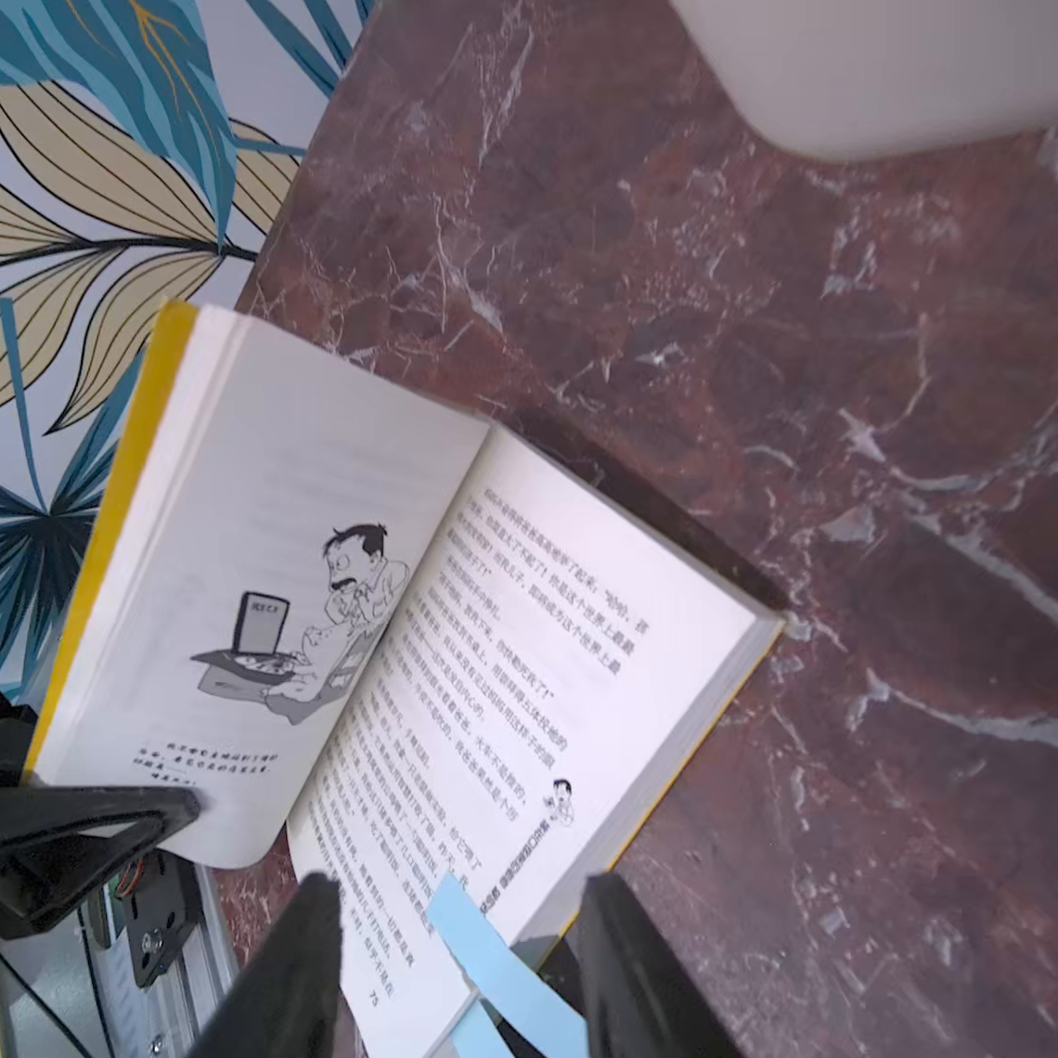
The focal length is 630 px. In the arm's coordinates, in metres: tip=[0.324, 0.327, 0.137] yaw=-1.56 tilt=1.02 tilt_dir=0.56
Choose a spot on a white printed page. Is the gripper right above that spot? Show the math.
White printed page: at (314, 496)
Where the gripper would land: (738, 848)
Error right in the picture ≈ -0.091 m
Error up in the picture ≈ 0.100 m
Picture right, in the arm's axes = (cos(yaw), sin(yaw)) = (cos(-1.56), sin(-1.56)) = (0.011, -1.000)
Picture up, in the arm's axes = (-sin(yaw), cos(yaw)) = (1.000, 0.011)
Move = error right × picture right + error up × picture up = -0.091 × (0.011, -1.000) + 0.100 × (1.000, 0.011) = (0.099, 0.092) m
Goal = tip + move = (0.324, 0.327) + (0.099, 0.092) = (0.423, 0.419) m
Distance to move = √(0.099² + 0.092²) = 0.135 m
Lined up (within 0.02 m)? 0.135 ≥ 0.02, so no
